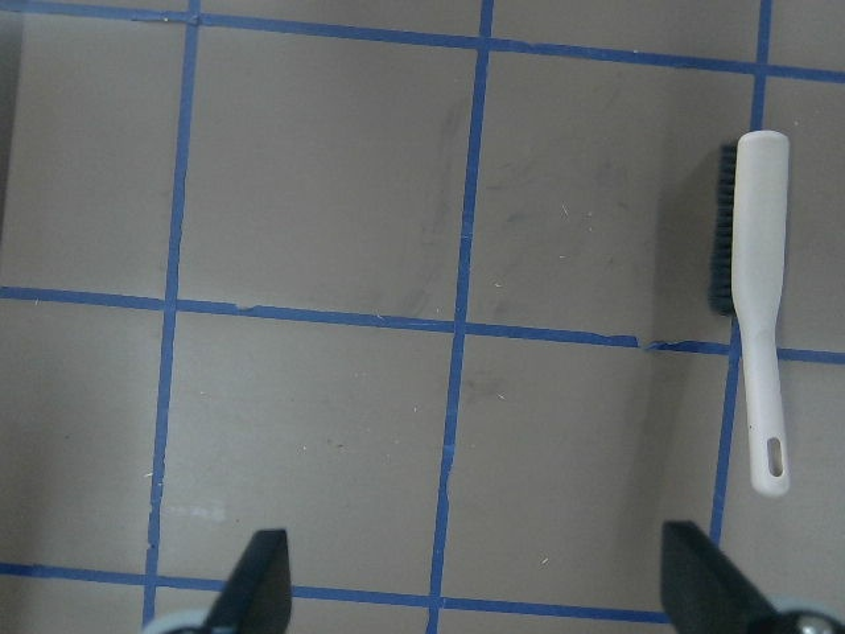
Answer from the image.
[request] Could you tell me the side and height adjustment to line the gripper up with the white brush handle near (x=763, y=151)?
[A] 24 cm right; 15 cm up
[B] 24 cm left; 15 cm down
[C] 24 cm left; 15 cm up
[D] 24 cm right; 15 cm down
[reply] [A] 24 cm right; 15 cm up
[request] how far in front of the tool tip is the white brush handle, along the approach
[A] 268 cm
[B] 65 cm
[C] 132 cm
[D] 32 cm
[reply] [D] 32 cm
